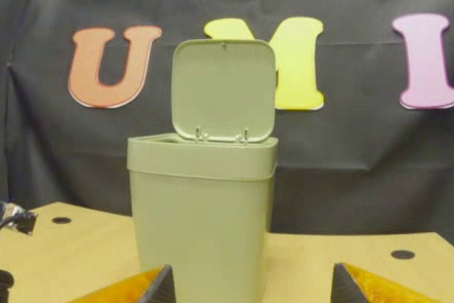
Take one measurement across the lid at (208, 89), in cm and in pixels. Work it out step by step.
Physical size ≈ 19.2 cm
Endpoints: (172, 89), (274, 91)
Size in the image = √((274 − 172)² + (91 − 89)²) = 102 px
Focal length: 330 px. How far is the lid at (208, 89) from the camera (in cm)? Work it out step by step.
Distance from the camera = focal length × physical size ÷ size in the image = 330 × 19.2 ÷ 102 = 62.1 cm
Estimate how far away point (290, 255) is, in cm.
68.2
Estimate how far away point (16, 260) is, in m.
0.47
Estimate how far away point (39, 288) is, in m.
0.40
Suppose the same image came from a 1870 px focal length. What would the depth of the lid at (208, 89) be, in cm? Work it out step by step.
Distance from the camera = focal length × physical size ÷ size in the image = 1870 × 19.2 ÷ 102 = 352.0 cm
